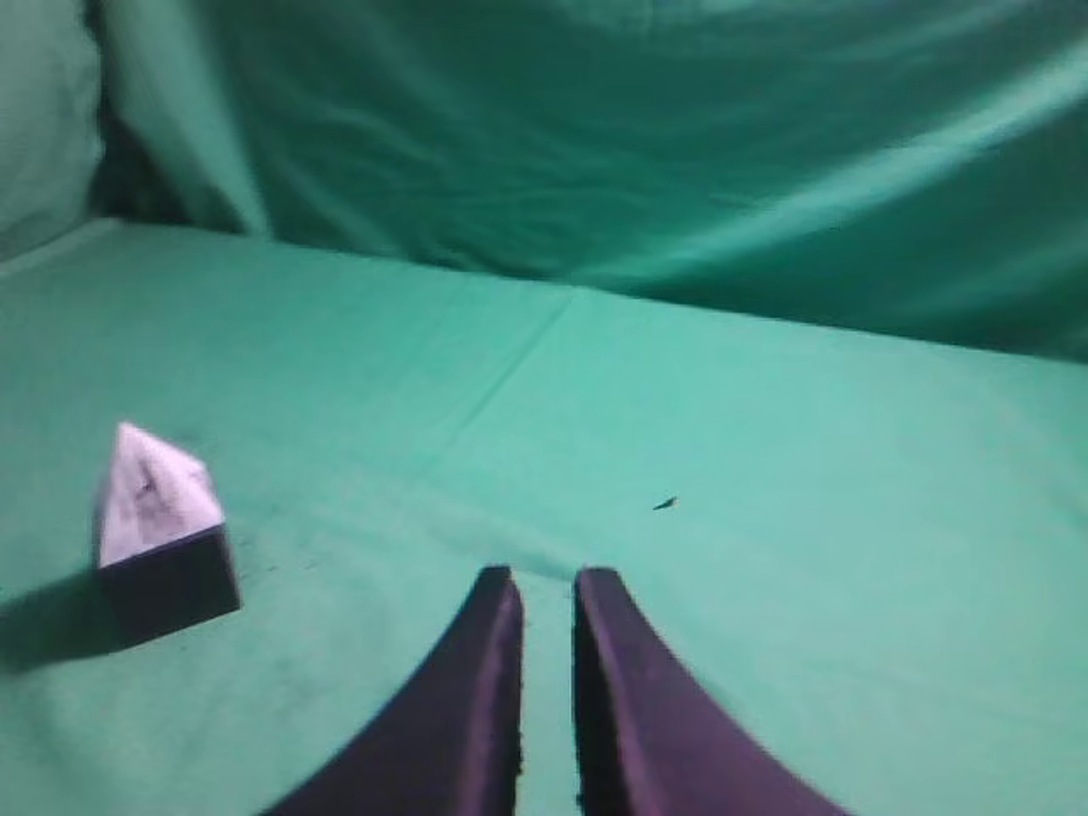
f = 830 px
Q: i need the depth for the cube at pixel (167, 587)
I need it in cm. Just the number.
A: 43.9
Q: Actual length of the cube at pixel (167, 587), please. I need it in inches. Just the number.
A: 4.4
